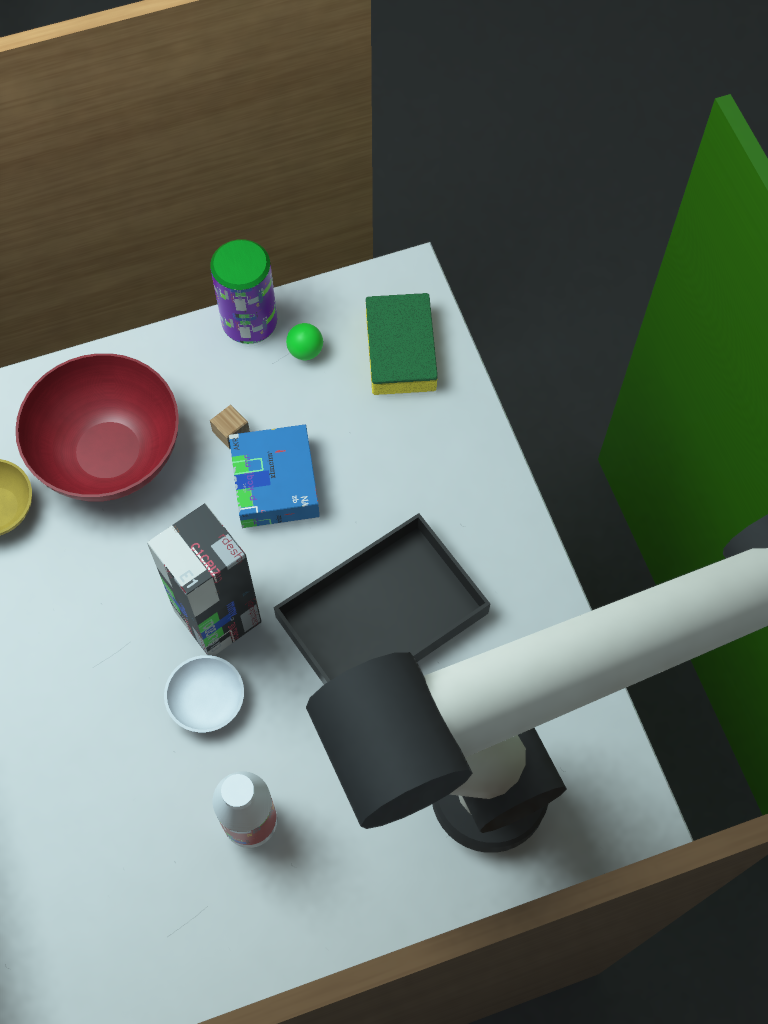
- please estimate depth for the bottle at 245,809
I need it in cm. Leave out the unit.
= 127
- Under 300 cm from the camera, the ball at 304,341? Return a boolean.
= true
- Compute the depth of the can at 244,291 in camera coordinates. I need it in cm. Leave out the unit.
= 151
- Tell me which of the box at 274,476 and the spot at 537,135 sits nearer to the lens.
= box at 274,476
- What is the depth separation between the spot at 93,408 and the spot at 573,107, the farther of the two? I need it in cm. Leave out the unit.
= 128
- Is the camera closer to the spot at 746,648 than to the spot at 602,707? Return a boolean.
= false
